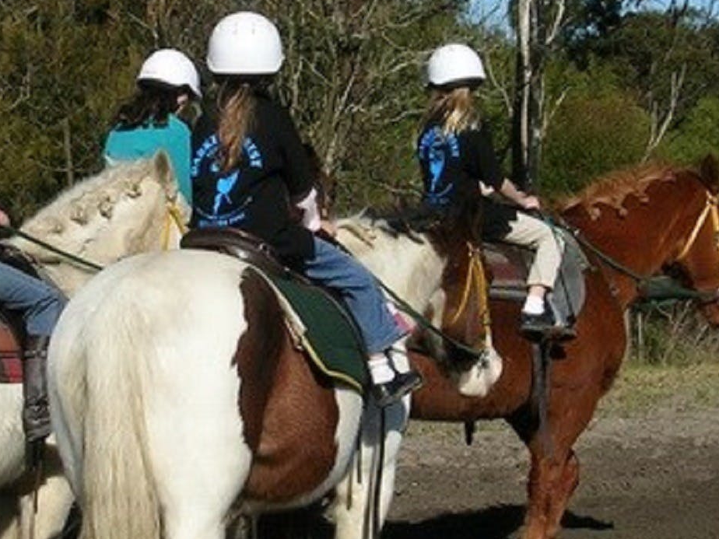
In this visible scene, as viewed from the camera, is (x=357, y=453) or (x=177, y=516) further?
(x=357, y=453)

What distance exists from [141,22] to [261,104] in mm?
19373

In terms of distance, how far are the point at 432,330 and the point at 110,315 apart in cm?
221

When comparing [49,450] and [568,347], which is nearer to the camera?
[49,450]

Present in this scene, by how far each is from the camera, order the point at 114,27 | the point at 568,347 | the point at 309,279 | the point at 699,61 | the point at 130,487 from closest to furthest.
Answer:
the point at 130,487 < the point at 309,279 < the point at 568,347 < the point at 114,27 < the point at 699,61

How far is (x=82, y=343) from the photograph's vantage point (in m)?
5.92

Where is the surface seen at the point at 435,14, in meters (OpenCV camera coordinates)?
(1.15, -3.92, 28.14)

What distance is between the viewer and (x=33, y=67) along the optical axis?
24639 mm

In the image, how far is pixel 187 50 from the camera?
2638 centimetres

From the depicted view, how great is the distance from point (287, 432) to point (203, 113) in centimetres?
141

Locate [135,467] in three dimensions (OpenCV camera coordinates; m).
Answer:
(-0.71, 0.63, 5.71)

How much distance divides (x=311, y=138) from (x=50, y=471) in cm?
1726

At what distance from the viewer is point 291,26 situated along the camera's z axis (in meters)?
26.1

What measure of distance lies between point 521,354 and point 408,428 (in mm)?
6282

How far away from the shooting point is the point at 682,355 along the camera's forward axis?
20.4m

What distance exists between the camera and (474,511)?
11.9 meters

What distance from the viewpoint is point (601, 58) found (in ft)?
165

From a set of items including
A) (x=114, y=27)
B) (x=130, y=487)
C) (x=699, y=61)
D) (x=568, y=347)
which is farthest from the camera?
(x=699, y=61)

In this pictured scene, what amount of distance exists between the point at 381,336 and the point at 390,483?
0.84m

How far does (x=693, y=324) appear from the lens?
2145cm

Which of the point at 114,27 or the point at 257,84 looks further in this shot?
the point at 114,27

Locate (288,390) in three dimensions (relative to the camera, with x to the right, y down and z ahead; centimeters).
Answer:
(-25, 42, 624)

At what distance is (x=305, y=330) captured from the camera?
633cm
